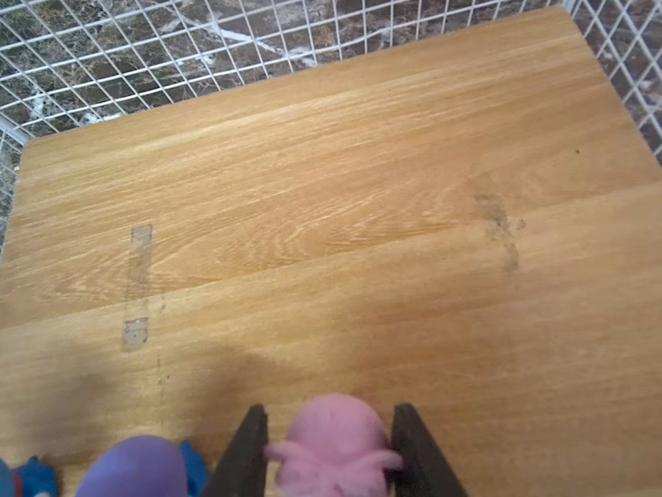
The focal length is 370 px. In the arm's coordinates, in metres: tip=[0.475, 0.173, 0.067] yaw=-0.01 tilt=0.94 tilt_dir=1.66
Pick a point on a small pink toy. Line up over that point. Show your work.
Small pink toy: pixel (335, 456)
Going straight down, the gripper lands at: (330, 426)
Gap right in the picture ~ 0.002 m
Gap up in the picture ~ -0.006 m
Picture right, in the arm's axes = (cos(yaw), sin(yaw)) = (cos(-0.01), sin(-0.01)) = (1.000, -0.010)
Picture up, in the arm's axes = (-sin(yaw), cos(yaw)) = (0.010, 1.000)
Move = gap right * picture right + gap up * picture up = 0.002 * (1.000, -0.010) + (-0.006) * (0.010, 1.000) = (0.002, -0.006) m
Goal = tip + move = (0.475, 0.173) + (0.002, -0.006) = (0.477, 0.167) m
Length of the move = sqrt(0.002**2 + (-0.006)**2) = 0.006 m
Lined up already (within 0.02 m)? 0.006 < 0.02, so yes
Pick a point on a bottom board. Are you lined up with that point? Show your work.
Bottom board: pixel (319, 201)
Going straight down, the gripper lands at: (330, 426)
Gap right in the picture ~ -0.010 m
Gap up in the picture ~ 0.081 m
Picture right, in the arm's axes = (cos(yaw), sin(yaw)) = (cos(-0.01), sin(-0.01)) = (1.000, -0.010)
Picture up, in the arm's axes = (-sin(yaw), cos(yaw)) = (0.010, 1.000)
Move = gap right * picture right + gap up * picture up = -0.010 * (1.000, -0.010) + 0.081 * (0.010, 1.000) = (-0.009, 0.081) m
Goal = tip + move = (0.475, 0.173) + (-0.009, 0.081) = (0.466, 0.254) m
Length of the move = sqrt((-0.009)**2 + 0.081**2) = 0.081 m
Lined up (within 0.02 m)? 0.081 >= 0.02, so no
